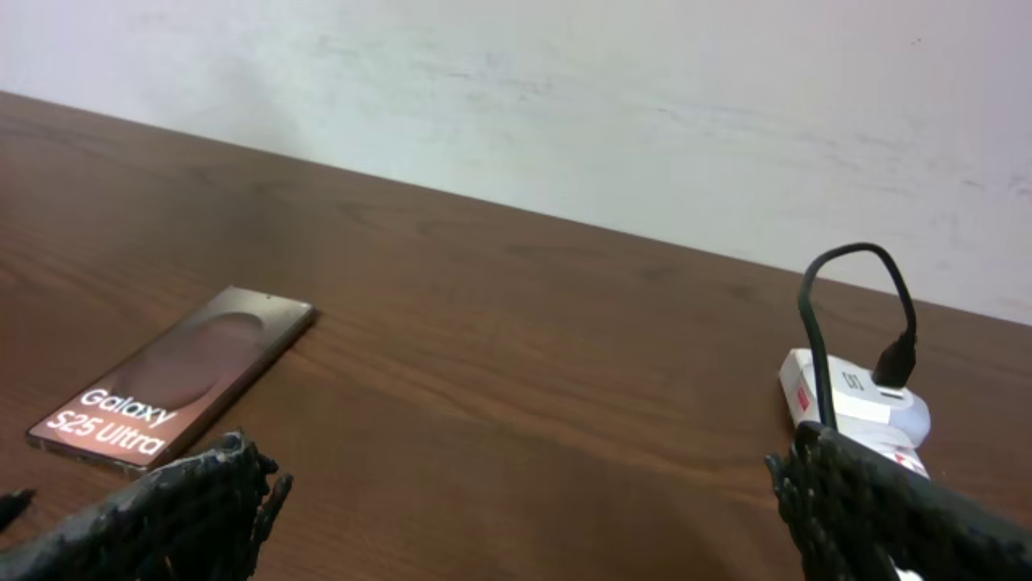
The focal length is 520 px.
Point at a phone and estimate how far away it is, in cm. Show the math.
Pixel: (141, 412)
Edge pixels: (79, 458), (302, 301)
Size in the image = sqrt((302 - 79)^2 + (458 - 301)^2) = 273 px
Real size: about 15.7 cm
Depth = focal length * real size / size in the image = 520 * 15.7 / 273 = 29.9 cm
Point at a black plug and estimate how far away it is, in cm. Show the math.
Pixel: (897, 360)
Edge pixels: (884, 386), (910, 334)
Size in the image = sqrt((910 - 884)^2 + (386 - 334)^2) = 58 px
Real size: about 3.4 cm
Depth = focal length * real size / size in the image = 520 * 3.4 / 58 = 30.5 cm
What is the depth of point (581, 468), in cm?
29.9
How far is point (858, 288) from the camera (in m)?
0.531
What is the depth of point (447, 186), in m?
0.630
